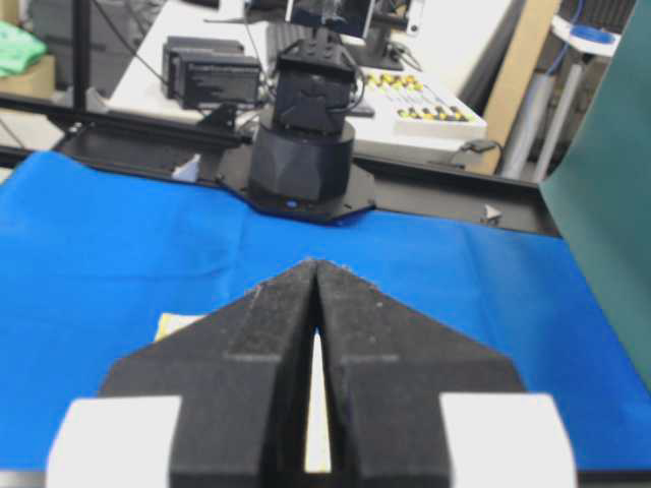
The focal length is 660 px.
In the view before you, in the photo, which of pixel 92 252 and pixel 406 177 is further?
pixel 406 177

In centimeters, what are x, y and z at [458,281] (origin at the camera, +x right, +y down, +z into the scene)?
(13.5, 2.7, 65.3)

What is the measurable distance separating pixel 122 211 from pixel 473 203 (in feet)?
1.381

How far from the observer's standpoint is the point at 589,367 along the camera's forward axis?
0.556 metres

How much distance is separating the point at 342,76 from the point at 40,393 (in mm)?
398

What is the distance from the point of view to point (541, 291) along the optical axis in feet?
2.137

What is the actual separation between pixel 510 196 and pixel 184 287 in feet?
1.512

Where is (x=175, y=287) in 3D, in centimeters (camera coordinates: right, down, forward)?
(-13.1, 3.0, 59.2)

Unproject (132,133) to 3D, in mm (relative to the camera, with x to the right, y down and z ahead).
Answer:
(-260, -165, 910)

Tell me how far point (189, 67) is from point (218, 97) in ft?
0.207

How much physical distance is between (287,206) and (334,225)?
0.180 feet

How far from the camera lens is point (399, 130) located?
41.30 inches

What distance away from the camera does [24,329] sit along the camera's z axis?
52.5cm

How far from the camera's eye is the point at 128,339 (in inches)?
20.74

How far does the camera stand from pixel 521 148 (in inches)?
102.74

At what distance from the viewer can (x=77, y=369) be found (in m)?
0.493

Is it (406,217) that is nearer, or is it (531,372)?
(531,372)

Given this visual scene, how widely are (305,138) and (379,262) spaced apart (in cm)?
15.3

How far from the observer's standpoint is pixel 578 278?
0.680 m

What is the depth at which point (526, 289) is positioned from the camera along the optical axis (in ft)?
2.141
